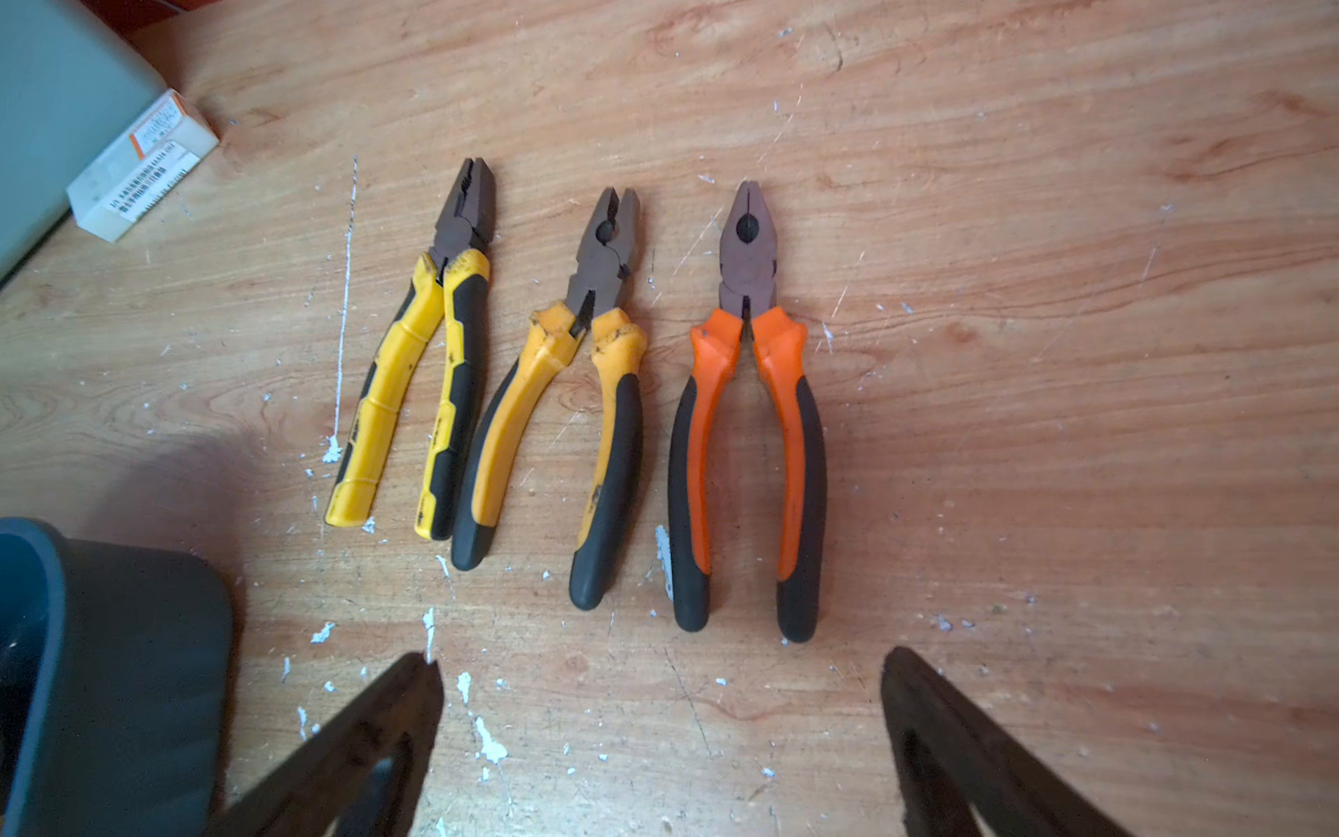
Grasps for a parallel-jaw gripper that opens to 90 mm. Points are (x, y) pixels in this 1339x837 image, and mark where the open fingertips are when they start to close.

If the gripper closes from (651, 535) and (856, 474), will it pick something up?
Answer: Yes

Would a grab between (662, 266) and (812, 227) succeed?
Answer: No

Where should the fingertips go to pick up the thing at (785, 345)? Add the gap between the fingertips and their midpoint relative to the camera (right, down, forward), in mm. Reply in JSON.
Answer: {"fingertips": [[660, 405], [838, 400]], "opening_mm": 68, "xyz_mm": [35, -2, 183]}

